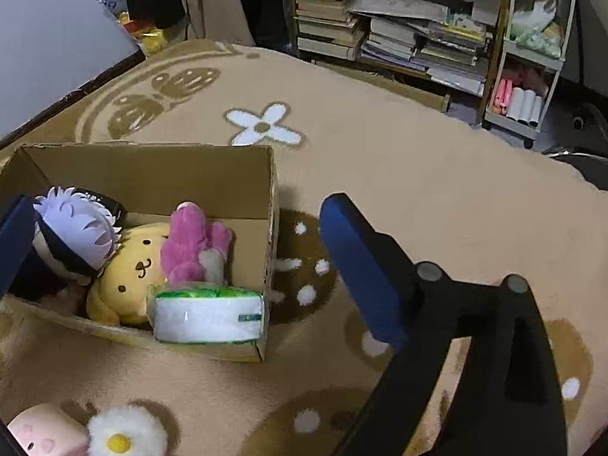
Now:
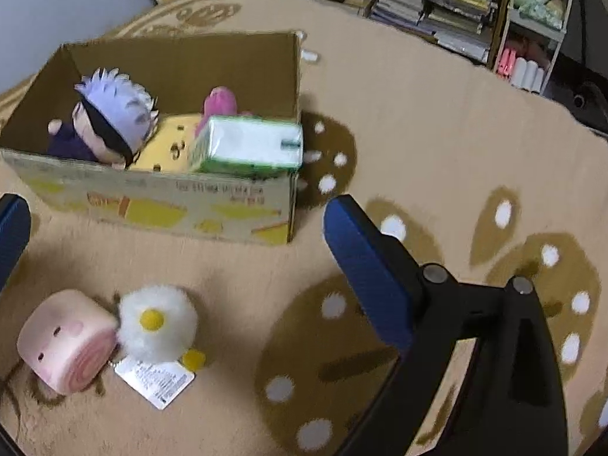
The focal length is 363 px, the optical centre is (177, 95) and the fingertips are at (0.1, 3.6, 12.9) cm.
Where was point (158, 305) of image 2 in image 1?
[125, 429]
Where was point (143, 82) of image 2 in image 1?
[105, 192]
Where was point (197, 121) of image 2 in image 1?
[164, 236]
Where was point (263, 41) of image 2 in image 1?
[233, 154]
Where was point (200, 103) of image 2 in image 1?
[168, 212]
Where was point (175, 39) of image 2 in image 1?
[136, 148]
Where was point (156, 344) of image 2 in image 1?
out of view
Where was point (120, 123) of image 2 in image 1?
[79, 246]
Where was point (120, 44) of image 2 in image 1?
[78, 151]
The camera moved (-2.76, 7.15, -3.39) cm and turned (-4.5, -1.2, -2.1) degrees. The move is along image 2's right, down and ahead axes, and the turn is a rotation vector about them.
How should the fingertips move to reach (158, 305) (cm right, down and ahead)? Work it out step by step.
Match in image 1: (125, 429)
Lens distortion: too large to triangulate
Depth ≈ 22.0 cm
Right of the camera ≈ -1.4 cm
Down from the camera ≈ 14.6 cm
Offset = (right, down, depth) − fingertips = (-1.4, 14.6, 22.0) − (0.1, 3.6, 12.9) = (-1.5, 11.0, 9.1) cm
Is that point where the fingertips would close? no
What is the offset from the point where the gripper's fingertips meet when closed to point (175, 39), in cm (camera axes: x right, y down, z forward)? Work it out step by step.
Match in image 1: (136, 148)
Lens distortion: small
Corrected for the turn = (136, 148) rotated by (4.5, 1.2, 2.1) degrees = (143, 118)
Shift in y = 118 − 39 = 79 px
Pixels from centre = 118 − 95 = 23 px
Depth = (focal length × move down − pixels from centre × move ahead) ÷ shift = (363 × 7.15 − 23 × (-3.39)) ÷ 79 = (2595.45 − (-77.97)) ÷ 79 = 2673.42 ÷ 79 = 33.8 cm
Right of the camera = (x − centre x) × depth ÷ focal length = (175 − 177) × 33.8 ÷ 363 = -0.2 cm
Down from the camera = (y − centre y) × depth ÷ focal length = (39 − 95) × 33.8 ÷ 363 = -5.2 cm
Offset = (right, down, depth) − fingertips = (-0.2, -5.2, 33.8) − (0.1, 3.6, 12.9) = (-0.3, -8.8, 20.9) cm
Is that point where the fingertips would close? no
